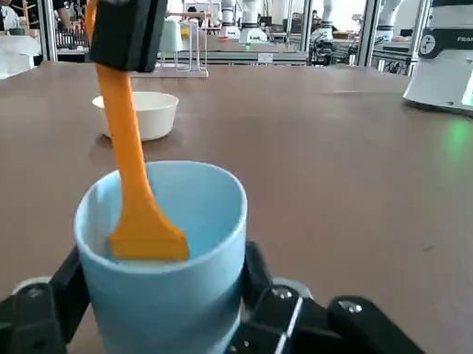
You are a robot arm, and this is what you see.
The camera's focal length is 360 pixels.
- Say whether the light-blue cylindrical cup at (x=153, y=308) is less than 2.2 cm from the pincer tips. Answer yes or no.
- No
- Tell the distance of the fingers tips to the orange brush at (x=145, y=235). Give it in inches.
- 0.9 in away.
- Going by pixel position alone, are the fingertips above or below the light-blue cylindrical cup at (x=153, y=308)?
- In the picture, the fingertips are above the light-blue cylindrical cup at (x=153, y=308).
